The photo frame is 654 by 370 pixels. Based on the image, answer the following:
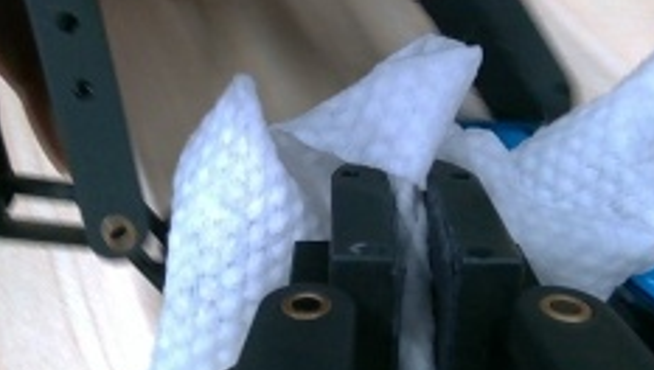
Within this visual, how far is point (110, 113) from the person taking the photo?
93mm

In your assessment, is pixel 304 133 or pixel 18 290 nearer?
pixel 304 133

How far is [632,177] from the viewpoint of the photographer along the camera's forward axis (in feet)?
0.284

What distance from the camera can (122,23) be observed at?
0.569 feet

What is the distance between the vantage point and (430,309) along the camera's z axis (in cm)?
8.4

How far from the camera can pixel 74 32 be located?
0.091m

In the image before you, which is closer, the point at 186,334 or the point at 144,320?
the point at 186,334

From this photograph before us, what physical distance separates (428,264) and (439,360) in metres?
0.014

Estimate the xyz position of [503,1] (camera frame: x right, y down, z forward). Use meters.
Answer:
(0.034, -0.036, 0.116)

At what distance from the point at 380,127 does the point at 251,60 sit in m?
0.084

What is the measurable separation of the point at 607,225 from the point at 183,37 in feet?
0.412

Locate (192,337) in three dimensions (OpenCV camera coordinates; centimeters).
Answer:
(-1.8, 2.1, 8.5)

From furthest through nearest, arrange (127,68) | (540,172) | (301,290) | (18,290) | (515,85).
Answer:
(127,68) → (18,290) → (515,85) → (540,172) → (301,290)

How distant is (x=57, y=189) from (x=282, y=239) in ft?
0.138

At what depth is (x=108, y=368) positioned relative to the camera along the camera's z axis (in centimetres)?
13.7

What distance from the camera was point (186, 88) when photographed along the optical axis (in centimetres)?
16.3

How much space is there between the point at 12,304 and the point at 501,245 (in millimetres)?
121

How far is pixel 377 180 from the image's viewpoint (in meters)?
0.087

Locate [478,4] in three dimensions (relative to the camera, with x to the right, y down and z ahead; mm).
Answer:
(30, -35, 117)

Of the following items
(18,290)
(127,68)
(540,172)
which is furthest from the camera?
(127,68)

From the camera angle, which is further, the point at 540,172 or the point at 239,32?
the point at 239,32

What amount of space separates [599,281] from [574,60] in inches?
3.49

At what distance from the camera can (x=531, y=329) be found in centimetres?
6.3
